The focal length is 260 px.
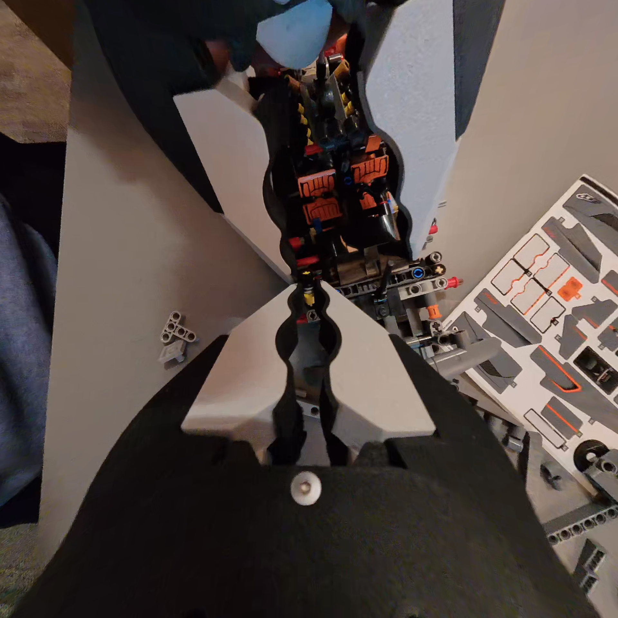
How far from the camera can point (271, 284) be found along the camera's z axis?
187mm

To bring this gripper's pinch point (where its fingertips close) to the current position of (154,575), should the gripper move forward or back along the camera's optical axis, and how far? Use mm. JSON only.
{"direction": "back", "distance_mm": 113}

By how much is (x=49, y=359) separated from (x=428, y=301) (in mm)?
287

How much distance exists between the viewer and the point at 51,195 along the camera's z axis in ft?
0.908

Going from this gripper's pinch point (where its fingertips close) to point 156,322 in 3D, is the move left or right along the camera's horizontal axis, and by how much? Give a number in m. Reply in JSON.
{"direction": "left", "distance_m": 0.111}

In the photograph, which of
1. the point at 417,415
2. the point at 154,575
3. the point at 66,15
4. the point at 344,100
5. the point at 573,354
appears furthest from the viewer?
the point at 66,15

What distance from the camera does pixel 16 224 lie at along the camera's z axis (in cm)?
22.6

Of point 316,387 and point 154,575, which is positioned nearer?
point 154,575

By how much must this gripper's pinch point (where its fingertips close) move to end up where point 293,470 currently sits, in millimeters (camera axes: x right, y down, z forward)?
(-4, 47, -100)

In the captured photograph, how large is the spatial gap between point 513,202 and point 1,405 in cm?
38.5

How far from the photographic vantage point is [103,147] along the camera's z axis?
0.198m

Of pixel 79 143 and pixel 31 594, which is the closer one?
pixel 31 594

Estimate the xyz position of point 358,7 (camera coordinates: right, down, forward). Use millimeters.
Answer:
(12, -75, 64)

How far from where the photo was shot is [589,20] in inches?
7.41

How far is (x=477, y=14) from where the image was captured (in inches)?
2.60

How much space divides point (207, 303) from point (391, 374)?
0.149 metres

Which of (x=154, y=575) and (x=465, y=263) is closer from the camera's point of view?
(x=154, y=575)

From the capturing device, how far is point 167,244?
0.192 m

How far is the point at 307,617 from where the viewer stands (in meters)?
0.036

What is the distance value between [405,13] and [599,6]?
0.875 ft

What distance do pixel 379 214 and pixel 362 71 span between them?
80 millimetres

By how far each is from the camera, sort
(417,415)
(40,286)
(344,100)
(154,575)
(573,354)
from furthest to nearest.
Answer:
(40,286) → (573,354) → (344,100) → (417,415) → (154,575)

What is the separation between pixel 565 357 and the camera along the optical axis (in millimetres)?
175

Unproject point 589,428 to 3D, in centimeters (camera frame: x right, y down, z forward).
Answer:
(18.6, 7.9, 17.2)

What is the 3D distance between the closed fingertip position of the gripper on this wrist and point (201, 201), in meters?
0.111

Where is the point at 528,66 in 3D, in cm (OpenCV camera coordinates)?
(15.9, -17.6, 18.8)
